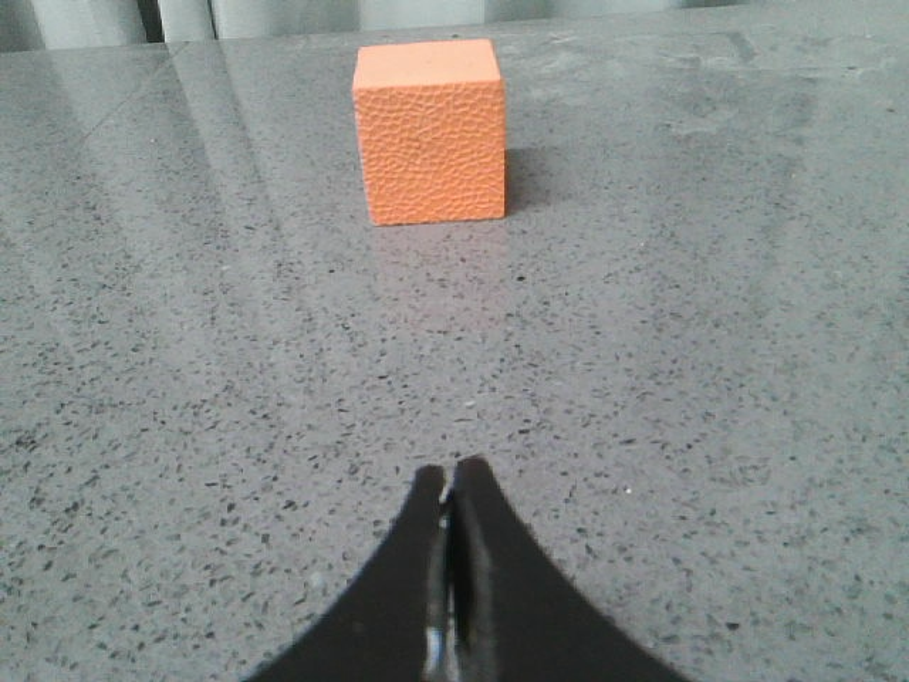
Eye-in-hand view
To get my fingers lined up with the orange cube at x=429, y=131, which way and how far do I move sideways? (in centimeters)
1.3 cm to the left
Along the tool's pointing axis, how far past the tip is the orange cube at x=429, y=131? (in centimeters)
about 19.4 cm
up or down in the cam view to aim at the orange cube at x=429, y=131
up
